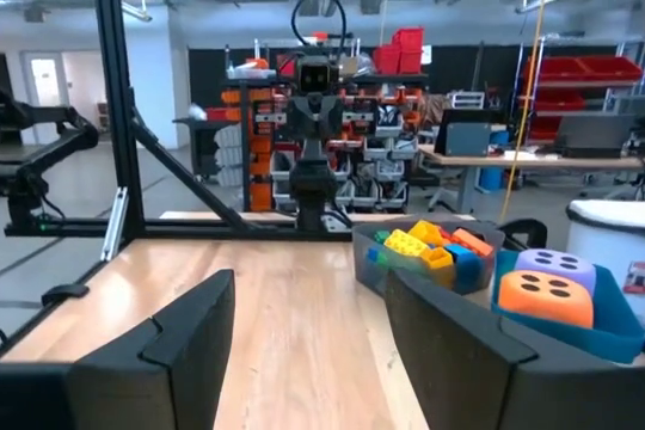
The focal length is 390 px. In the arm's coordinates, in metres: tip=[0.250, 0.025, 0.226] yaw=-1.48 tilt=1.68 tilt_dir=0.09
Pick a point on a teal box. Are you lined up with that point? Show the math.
Teal box: at (603, 338)
Where the gripper would land, going straight down: below the image
Offset right in the image ≈ 0.291 m
Offset up in the image ≈ 0.216 m
Image right, in the arm's axes = (cos(yaw), sin(yaw)) = (cos(-1.48), sin(-1.48)) = (0.091, -0.996)
Image up, in the arm's axes = (-sin(yaw), cos(yaw)) = (0.996, 0.091)
Move = offset right × image right + offset up × image up = 0.291 × (0.091, -0.996) + 0.216 × (0.996, 0.091) = (0.242, -0.270) m
Goal = tip + move = (0.250, 0.025) + (0.242, -0.270) = (0.492, -0.245) m
Distance to move = √(0.242² + (-0.270)²) = 0.363 m
Lined up (within 0.02 m)? 0.363 ≥ 0.02, so no
